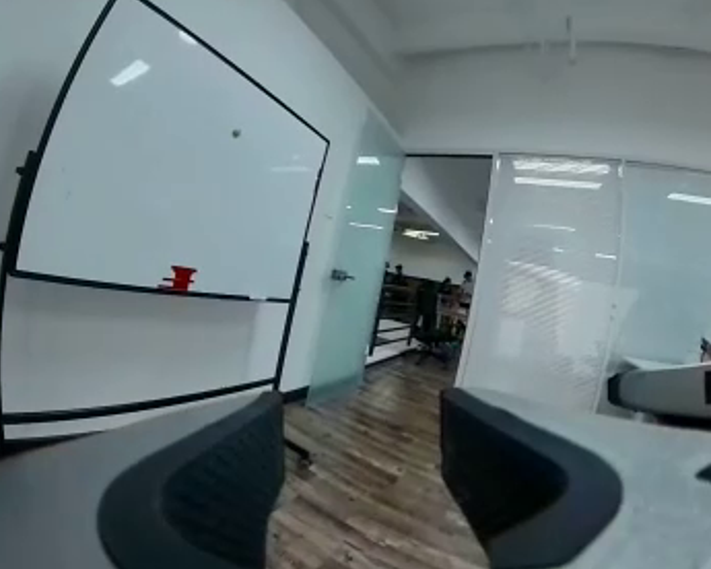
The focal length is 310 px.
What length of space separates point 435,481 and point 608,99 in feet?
10.780

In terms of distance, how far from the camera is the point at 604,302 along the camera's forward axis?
2053 mm

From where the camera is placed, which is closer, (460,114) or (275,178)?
(275,178)

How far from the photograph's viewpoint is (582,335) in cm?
213.6

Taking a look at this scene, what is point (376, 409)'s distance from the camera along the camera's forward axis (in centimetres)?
253.1

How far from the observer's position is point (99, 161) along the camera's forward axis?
0.723 m

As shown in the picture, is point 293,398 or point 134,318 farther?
point 293,398

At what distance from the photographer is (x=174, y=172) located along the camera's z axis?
3.075 ft

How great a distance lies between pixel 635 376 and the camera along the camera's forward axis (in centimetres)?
16.4

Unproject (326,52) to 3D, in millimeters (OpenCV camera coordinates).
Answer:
(-213, -1594, 1799)

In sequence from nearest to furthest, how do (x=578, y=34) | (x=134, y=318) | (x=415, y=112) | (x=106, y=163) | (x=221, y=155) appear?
(x=106, y=163)
(x=221, y=155)
(x=134, y=318)
(x=578, y=34)
(x=415, y=112)

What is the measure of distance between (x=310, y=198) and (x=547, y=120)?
231.9 centimetres

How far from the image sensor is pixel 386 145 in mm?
2624

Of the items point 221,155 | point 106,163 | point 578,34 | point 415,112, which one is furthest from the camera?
point 415,112

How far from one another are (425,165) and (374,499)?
3.105 metres

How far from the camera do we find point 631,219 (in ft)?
6.395

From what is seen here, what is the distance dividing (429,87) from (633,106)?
2021mm

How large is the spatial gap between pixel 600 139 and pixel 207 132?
2.932m

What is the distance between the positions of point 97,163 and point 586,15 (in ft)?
11.378

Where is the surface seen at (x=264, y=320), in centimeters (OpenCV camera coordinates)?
(-56.0, 22.9, 190.4)

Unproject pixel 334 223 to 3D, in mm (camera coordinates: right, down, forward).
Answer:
(-157, -457, 2307)

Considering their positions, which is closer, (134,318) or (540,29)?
(134,318)

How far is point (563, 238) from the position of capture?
2235 mm
